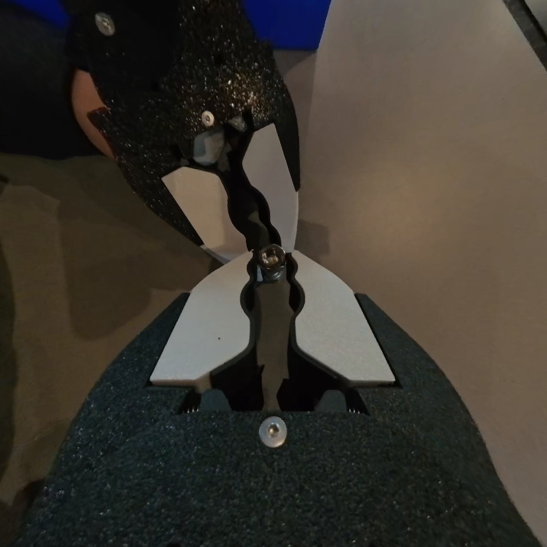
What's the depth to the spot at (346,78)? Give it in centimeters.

Approx. 21.0 cm

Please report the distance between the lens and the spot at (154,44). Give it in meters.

Approx. 0.091 m

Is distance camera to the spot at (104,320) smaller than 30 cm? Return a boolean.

True

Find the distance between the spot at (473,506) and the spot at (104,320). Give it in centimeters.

Approx. 21.0 cm

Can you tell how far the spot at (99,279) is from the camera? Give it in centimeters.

Approx. 17.8 cm

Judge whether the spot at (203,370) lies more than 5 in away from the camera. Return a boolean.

False

